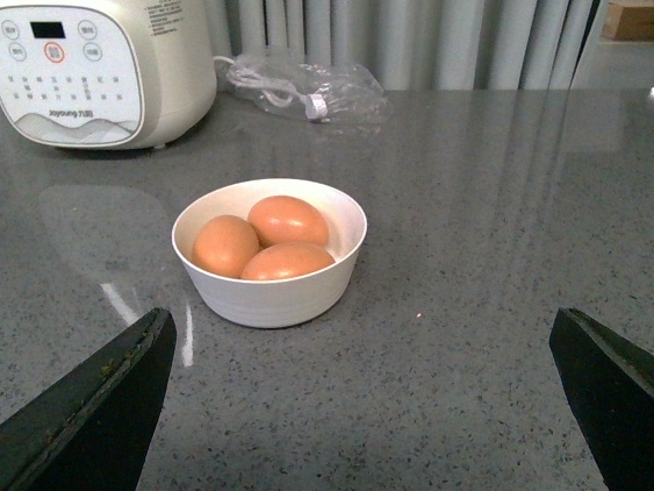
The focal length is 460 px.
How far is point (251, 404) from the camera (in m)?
0.228
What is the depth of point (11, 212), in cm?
39.6
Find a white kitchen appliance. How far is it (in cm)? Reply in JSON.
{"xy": [98, 55], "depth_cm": 41.5}
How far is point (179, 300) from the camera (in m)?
0.294
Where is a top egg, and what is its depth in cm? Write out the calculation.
Position in the image: (284, 218)
Opposite edges: (249, 221), (325, 221)
Apparent size = 325 − 249 = 76 px
Real size ≈ 5.1 cm
Depth = focal length × real size ÷ apparent size = 460 × 5.1 ÷ 76 = 30.9 cm
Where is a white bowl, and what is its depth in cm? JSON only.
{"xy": [275, 304], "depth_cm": 24.8}
